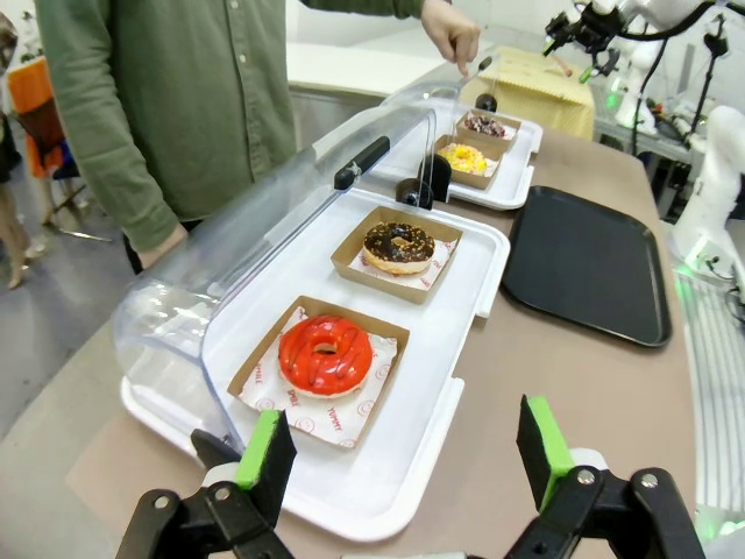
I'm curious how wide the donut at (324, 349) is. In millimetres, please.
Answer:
~91 millimeters
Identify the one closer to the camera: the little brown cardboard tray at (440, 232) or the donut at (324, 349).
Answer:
The donut
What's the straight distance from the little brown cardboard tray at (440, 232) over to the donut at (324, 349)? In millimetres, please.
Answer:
~270 millimeters
